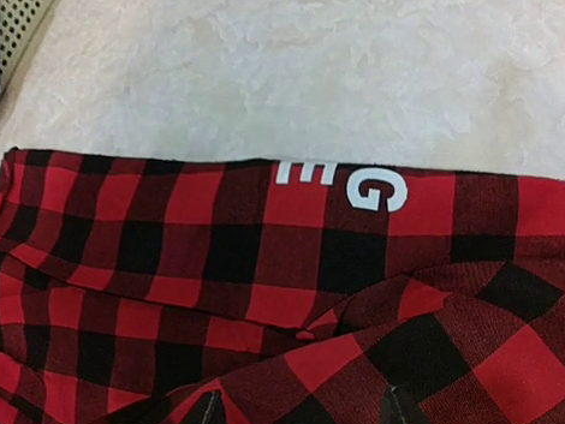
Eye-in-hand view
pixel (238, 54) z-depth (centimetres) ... 32.6
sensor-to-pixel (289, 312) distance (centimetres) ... 22.6
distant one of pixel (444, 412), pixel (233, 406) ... pixel (233, 406)
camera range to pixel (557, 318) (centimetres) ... 15.6
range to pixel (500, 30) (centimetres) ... 25.7
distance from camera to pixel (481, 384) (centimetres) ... 15.4
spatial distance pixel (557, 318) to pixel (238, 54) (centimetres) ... 29.8
